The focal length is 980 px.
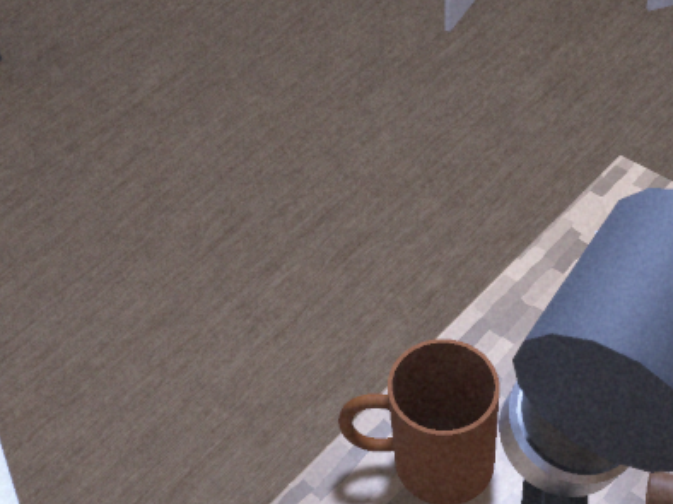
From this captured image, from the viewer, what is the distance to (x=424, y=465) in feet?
2.184

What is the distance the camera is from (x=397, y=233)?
83.06 inches

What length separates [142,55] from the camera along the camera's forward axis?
257.5 centimetres

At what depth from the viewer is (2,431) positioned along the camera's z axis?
6.196 feet

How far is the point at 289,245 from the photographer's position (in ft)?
6.946

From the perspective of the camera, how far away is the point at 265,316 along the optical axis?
2003 mm

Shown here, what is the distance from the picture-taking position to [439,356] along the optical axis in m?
0.683

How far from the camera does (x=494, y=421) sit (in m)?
0.651

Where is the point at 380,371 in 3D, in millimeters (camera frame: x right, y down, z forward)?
(83, 230, 1896)

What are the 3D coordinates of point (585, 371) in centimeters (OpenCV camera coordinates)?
(9.9, 4.8, 39.5)

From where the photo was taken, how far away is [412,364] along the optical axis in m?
0.680

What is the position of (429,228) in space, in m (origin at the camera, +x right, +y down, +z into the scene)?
(0.199, -0.051, 2.110)
